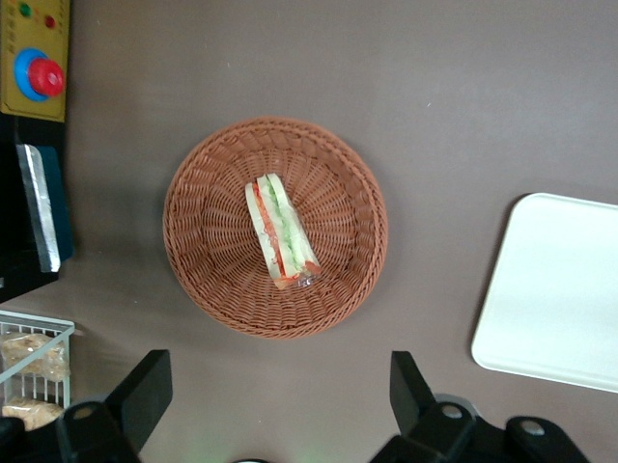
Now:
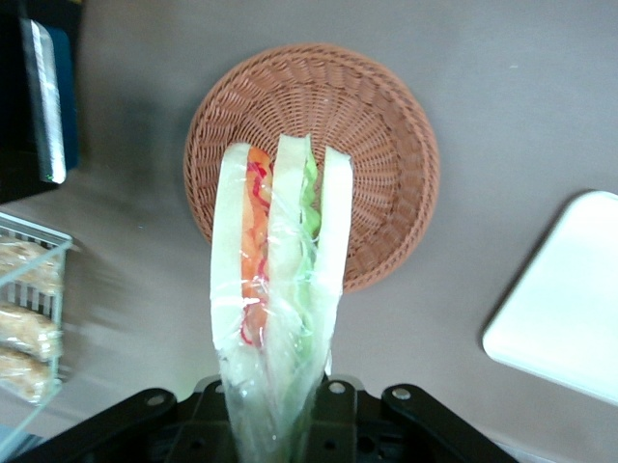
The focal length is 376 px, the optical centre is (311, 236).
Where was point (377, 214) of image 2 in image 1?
[343, 251]
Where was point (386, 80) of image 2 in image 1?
[321, 135]
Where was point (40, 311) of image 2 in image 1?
[50, 400]
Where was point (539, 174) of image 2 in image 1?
[477, 188]
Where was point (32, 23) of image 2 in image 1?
[25, 145]
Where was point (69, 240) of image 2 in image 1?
[72, 326]
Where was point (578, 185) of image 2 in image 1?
[515, 192]
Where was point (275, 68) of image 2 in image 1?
[228, 143]
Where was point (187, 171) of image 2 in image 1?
[168, 242]
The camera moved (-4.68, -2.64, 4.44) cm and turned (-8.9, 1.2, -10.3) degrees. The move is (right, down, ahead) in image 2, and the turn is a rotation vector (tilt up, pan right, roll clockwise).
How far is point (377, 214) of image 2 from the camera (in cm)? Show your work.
Same point in image 1: (343, 251)
Lens distortion: small
Corrected for the turn = (343, 251) rotated by (8.9, -1.2, 10.3) degrees = (337, 198)
Disparity in x = 337 - 377 = -40 px
Pixels from centre = 337 - 311 = 26 px
Depth = (focal length * move right - pixels from centre * move ahead) / disparity = (376 * (-4.68) - 26 * 4.44) / (-40) = (-1759.68 - 115.44) / (-40) = -1875.12 / (-40) = 46.9 cm
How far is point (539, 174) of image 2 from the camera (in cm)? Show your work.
Same point in image 1: (477, 188)
Lens distortion: small
Corrected for the turn = (477, 188) rotated by (8.9, -1.2, 10.3) degrees = (483, 159)
Disparity in x = 483 - 539 = -56 px
Pixels from centre = 483 - 311 = 172 px
Depth = (focal length * move right - pixels from centre * move ahead) / disparity = (376 * (-4.68) - 172 * 4.44) / (-56) = (-1759.68 - 763.68) / (-56) = -2523.36 / (-56) = 45.1 cm
